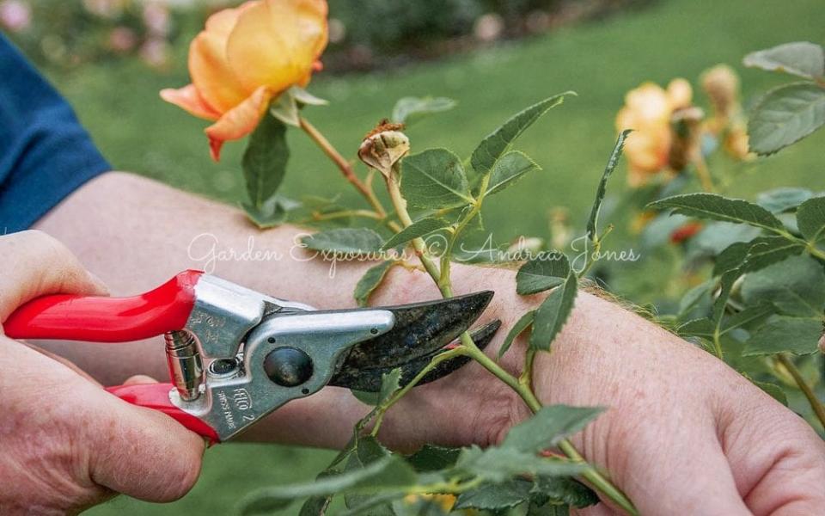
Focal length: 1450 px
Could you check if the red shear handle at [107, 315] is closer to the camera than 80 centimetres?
Yes.
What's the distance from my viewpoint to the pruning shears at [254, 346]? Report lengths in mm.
I'd estimate 510 millimetres.
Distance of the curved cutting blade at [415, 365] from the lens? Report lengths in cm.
Somewhere near 50.8 centimetres.
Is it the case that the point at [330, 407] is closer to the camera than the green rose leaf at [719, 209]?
No.
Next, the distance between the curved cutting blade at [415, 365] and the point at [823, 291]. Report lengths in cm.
Close to 14.1 centimetres.
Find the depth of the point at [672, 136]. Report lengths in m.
The depth is 0.709 metres.
